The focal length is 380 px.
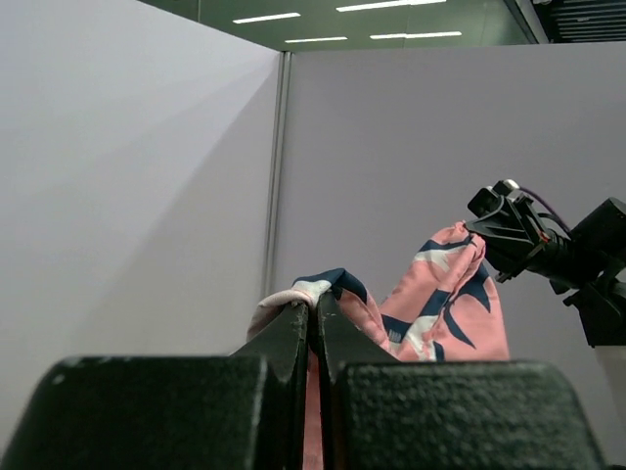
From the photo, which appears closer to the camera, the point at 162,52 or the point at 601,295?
the point at 601,295

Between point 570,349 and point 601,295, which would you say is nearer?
point 601,295

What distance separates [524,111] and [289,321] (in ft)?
2.910

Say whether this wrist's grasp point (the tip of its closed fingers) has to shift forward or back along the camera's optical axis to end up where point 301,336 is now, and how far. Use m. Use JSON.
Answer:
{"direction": "back", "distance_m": 0.061}

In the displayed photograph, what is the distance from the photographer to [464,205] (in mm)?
902

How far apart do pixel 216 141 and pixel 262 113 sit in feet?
0.609

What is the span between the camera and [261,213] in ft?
3.971

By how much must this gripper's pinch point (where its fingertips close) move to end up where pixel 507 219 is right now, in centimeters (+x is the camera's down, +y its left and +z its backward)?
(-3.8, -23.0, -29.2)

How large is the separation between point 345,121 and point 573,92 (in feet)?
1.733

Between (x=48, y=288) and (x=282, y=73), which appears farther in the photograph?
(x=282, y=73)

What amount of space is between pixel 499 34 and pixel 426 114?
335.1 cm

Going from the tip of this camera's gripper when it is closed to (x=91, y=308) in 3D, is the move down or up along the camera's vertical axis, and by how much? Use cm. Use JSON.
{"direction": "down", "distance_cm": 14.4}

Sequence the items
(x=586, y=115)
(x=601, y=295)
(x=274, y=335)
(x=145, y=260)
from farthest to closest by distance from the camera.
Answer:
1. (x=145, y=260)
2. (x=586, y=115)
3. (x=601, y=295)
4. (x=274, y=335)

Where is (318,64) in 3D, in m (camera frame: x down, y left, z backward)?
(-0.494, -0.015, -1.079)

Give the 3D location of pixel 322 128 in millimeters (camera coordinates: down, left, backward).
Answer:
(-314, -26, -1097)

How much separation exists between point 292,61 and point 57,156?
27.38 inches

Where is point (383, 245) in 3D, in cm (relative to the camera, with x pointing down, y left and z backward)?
(2.1, -19.1, -102.7)

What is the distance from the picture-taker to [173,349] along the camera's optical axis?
107.1 cm

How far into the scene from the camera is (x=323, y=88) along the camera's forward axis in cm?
108.0

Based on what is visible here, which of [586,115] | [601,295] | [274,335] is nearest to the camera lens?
[274,335]

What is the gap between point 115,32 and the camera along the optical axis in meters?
0.754

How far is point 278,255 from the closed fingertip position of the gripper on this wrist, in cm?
111.6

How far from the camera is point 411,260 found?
38.88 inches

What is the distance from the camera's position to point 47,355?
807 millimetres

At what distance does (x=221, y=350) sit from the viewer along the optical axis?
1.229m

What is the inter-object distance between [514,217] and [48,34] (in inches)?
32.14

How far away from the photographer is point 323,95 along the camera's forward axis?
1082 millimetres
